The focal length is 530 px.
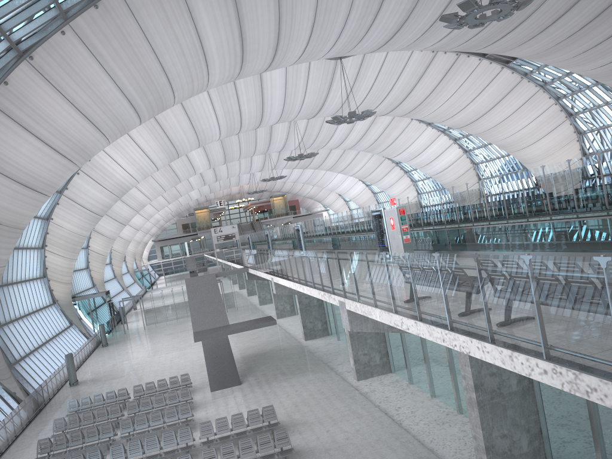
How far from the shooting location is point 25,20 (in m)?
18.6

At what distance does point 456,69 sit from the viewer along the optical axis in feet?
149

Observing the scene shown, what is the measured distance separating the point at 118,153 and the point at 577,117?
40.2 meters

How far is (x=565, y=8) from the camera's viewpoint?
100 ft

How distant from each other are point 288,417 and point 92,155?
18.0 m

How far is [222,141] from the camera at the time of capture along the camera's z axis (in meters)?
60.0

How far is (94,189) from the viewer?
41411 millimetres

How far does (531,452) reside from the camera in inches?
504

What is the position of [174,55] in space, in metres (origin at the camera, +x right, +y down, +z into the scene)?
(-6.16, -8.16, 24.90)

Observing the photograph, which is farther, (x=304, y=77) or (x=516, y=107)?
(x=516, y=107)

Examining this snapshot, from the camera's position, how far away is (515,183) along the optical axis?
1527 centimetres

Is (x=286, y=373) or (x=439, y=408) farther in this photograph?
(x=286, y=373)

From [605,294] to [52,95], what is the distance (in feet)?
76.9

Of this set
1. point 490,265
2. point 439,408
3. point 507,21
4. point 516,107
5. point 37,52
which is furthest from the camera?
point 516,107

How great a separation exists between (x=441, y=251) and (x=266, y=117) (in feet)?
107

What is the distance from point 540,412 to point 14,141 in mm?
22402

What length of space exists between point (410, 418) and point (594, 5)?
26.5 m

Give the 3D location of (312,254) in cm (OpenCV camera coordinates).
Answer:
(17, 68, 1412)

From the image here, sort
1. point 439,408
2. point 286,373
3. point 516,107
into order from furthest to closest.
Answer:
1. point 516,107
2. point 286,373
3. point 439,408

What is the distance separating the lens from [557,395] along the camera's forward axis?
1212cm

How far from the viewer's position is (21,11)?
60.6ft

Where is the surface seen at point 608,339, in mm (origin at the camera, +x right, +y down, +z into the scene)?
(2494, 910, 4375)

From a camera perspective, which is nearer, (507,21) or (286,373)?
(286,373)
